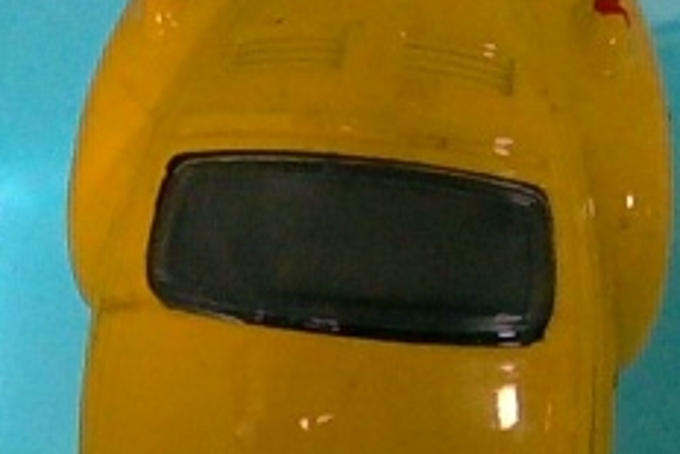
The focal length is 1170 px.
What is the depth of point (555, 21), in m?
0.085
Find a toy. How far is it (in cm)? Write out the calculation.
Pixel: (376, 156)
Edges: (83, 411), (611, 411)
Apparent size = 611 - 83 = 528 px
Real size ~ 3.6 cm
Distance from the camera = focal length * real size / apparent size = 1170 * 3.6 / 528 = 8.0 cm
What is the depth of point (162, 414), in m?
0.077
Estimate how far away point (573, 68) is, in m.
0.084
